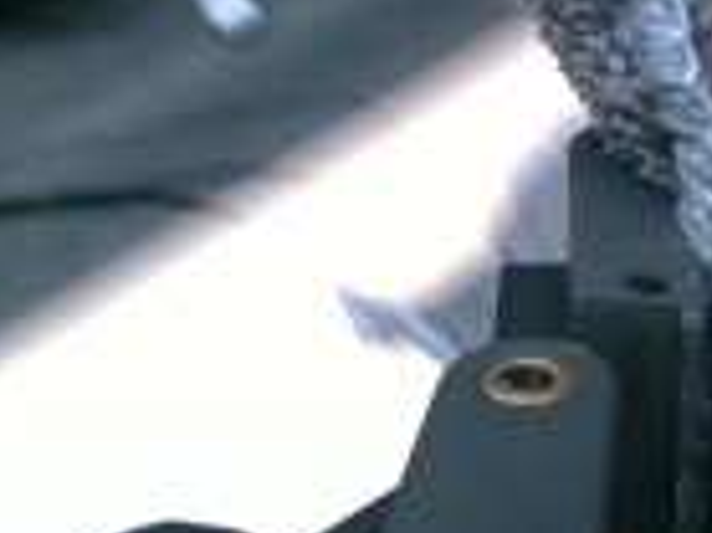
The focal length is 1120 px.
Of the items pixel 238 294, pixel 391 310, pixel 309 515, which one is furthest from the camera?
pixel 238 294

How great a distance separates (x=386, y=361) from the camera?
397mm

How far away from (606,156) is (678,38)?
0.02 m

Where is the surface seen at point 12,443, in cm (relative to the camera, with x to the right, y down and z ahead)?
(-11.8, 6.1, 43.4)

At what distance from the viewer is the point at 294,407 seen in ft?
1.31

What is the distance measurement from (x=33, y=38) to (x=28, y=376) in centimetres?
166.0

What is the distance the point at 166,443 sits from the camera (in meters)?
0.41

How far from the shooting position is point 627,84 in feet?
0.31

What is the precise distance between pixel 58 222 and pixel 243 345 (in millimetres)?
1267

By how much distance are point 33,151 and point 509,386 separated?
1771mm

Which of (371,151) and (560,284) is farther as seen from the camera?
(371,151)

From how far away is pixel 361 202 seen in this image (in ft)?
1.49

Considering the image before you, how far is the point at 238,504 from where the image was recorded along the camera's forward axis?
14.91 inches

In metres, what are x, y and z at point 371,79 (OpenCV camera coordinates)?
(0.026, -0.272, 1.629)

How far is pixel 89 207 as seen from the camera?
5.377 ft

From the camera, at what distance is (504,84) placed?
18.62 inches

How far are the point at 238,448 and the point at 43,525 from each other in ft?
0.22

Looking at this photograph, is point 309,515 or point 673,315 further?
point 309,515

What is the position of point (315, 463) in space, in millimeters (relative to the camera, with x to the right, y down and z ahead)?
(-11, 63, 378)

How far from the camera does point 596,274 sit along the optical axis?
83 millimetres

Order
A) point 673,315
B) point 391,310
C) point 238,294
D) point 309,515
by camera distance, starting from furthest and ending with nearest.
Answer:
1. point 238,294
2. point 391,310
3. point 309,515
4. point 673,315
